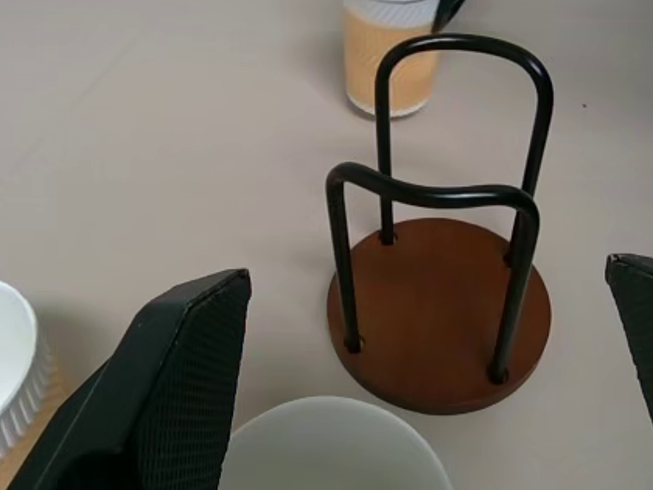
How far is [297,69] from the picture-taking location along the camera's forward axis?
1.288 feet

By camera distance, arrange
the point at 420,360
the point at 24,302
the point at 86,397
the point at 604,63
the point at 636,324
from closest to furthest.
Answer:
1. the point at 86,397
2. the point at 636,324
3. the point at 24,302
4. the point at 420,360
5. the point at 604,63

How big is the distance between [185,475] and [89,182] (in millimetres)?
305

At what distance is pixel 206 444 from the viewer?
0.082m

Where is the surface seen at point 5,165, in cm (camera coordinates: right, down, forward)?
(-18.8, -4.7, 36.4)

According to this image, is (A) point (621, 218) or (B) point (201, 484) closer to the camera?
(B) point (201, 484)

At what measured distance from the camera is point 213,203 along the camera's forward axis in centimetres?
33.1

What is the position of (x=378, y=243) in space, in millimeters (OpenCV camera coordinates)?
(25, -1, 297)

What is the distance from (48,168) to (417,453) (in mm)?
283

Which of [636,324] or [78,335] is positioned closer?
[636,324]

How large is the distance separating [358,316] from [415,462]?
104mm

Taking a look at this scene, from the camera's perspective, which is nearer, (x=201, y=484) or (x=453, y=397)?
(x=201, y=484)

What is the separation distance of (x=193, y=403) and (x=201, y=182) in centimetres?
27.3

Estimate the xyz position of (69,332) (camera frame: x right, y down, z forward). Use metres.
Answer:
(-0.119, 0.040, 0.292)

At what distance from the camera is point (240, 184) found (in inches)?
13.26

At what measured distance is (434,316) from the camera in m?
0.270

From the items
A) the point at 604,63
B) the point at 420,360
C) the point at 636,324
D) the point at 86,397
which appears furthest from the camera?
the point at 604,63

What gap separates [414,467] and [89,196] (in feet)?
0.806

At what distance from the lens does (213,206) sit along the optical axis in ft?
1.079

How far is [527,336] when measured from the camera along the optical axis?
259mm

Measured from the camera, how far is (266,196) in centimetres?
33.0

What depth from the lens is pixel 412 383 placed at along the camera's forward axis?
0.252m

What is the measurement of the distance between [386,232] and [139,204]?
0.454ft
